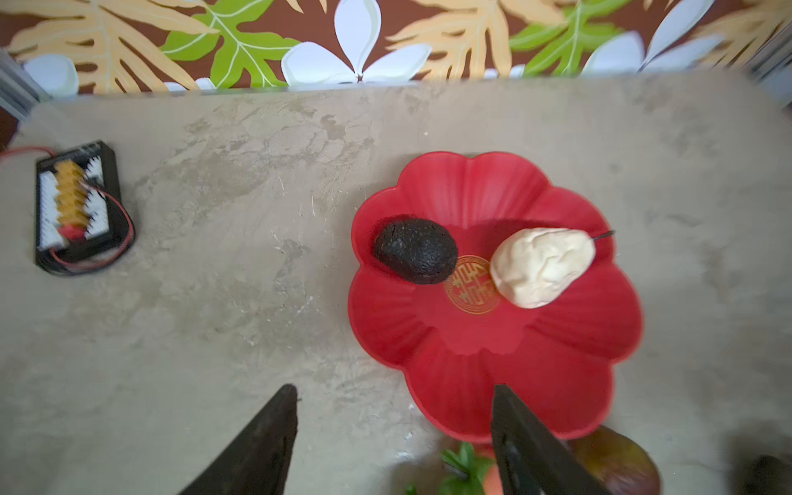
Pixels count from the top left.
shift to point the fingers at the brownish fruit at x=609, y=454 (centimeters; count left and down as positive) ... (-15.4, 12.6)
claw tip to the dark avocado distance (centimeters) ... 15.9
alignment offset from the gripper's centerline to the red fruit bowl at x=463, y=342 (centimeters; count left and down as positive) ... (-6.8, 10.8)
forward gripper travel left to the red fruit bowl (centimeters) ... 13.4
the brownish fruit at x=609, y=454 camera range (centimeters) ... 19.8
